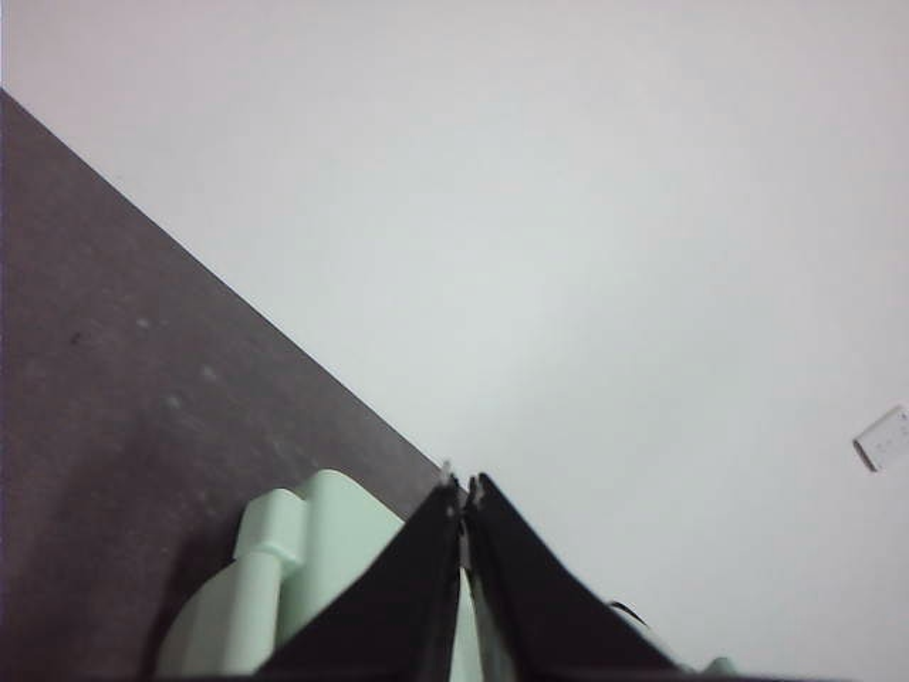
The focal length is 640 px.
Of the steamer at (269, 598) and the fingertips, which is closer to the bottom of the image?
The steamer at (269, 598)
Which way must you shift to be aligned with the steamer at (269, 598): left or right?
Left
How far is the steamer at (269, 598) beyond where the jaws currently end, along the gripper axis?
10.4 centimeters
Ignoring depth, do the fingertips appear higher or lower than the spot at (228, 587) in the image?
Higher
